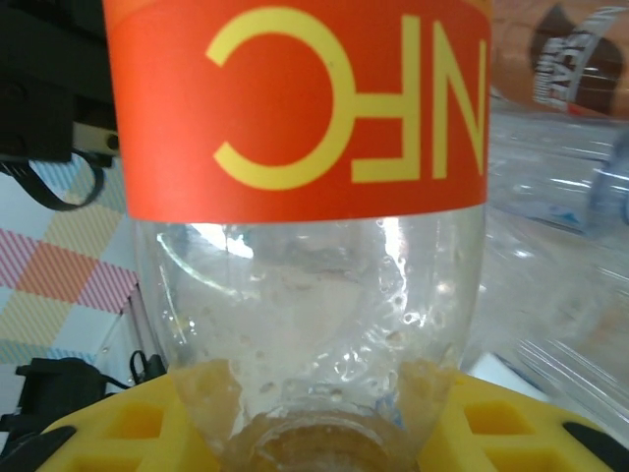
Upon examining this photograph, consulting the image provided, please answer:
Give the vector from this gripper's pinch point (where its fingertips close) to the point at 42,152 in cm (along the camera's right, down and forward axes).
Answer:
(-8.5, -6.1, 2.6)

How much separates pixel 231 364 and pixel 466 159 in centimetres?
5.2

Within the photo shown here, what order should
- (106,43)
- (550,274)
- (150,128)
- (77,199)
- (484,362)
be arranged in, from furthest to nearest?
(77,199), (550,274), (484,362), (106,43), (150,128)

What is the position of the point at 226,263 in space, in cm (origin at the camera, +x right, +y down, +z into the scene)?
(-1.4, 0.4, 6.3)

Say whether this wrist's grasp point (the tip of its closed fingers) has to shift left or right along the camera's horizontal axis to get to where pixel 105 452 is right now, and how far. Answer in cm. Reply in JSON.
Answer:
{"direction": "left", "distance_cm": 3.2}

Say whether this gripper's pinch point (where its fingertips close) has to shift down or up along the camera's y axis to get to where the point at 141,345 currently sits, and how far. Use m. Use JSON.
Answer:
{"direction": "down", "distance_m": 0.124}

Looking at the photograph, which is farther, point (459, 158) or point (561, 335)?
point (561, 335)

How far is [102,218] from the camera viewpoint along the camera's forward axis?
61.4 cm

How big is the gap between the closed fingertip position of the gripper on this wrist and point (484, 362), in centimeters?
11.6

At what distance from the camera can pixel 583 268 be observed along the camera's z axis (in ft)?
0.643

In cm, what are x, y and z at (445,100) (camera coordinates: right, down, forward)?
(2.2, -2.2, 6.1)

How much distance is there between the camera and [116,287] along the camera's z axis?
667mm

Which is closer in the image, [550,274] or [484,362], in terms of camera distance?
[484,362]

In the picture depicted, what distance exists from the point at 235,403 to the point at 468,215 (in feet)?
0.168

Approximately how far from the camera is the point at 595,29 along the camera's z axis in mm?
180

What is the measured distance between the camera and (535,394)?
17.8 cm

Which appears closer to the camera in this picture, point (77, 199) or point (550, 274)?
point (550, 274)

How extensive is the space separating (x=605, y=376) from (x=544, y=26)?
173 millimetres

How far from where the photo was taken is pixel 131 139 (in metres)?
0.066

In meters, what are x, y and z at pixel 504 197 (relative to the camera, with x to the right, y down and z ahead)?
(0.105, -0.022, 0.207)

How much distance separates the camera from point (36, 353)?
0.631 m

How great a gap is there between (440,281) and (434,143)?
2.4 cm

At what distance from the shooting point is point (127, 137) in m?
0.067

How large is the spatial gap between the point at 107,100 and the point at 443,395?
140mm

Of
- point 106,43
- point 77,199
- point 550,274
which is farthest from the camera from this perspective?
point 77,199

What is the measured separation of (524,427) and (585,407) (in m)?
0.151

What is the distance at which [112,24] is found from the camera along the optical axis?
0.062m
